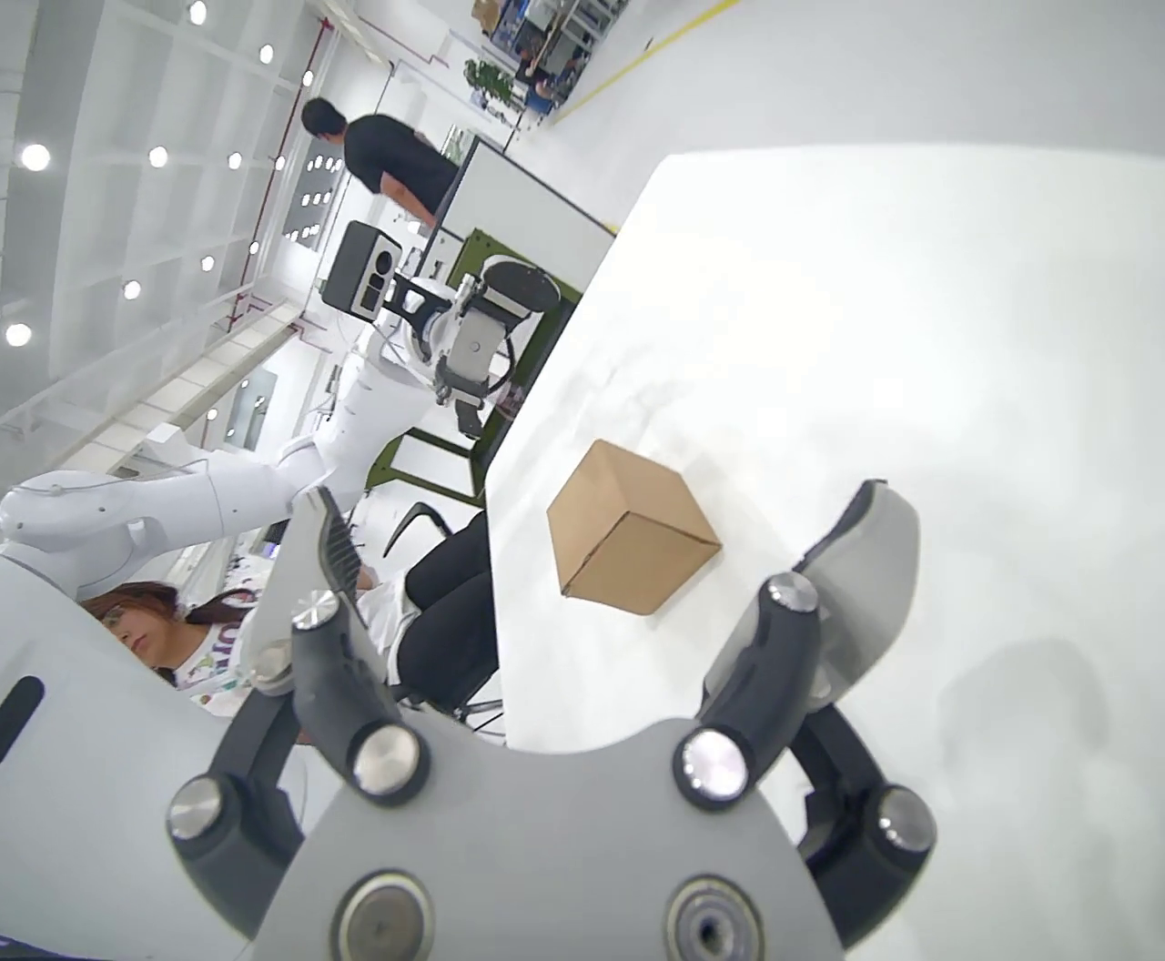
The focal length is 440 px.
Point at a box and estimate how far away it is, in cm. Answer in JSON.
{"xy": [629, 529], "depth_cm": 27.0}
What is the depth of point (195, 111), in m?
3.835
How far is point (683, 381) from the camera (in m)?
0.391
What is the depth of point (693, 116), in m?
1.570
